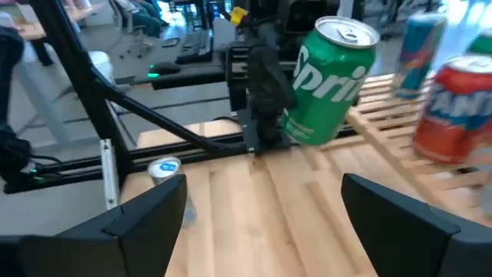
### distance left right from fingers to the green sprite can at pixel (330,81) (cm)? Positive means right.
+6.6

### what's the forward distance to the green sprite can at pixel (330,81) from the fingertips along the gripper's pointing direction
(Unit: cm)
12.7

### in gripper frame, up/down to the green sprite can at pixel (330,81) (cm)? Count down as positive.
-2.7

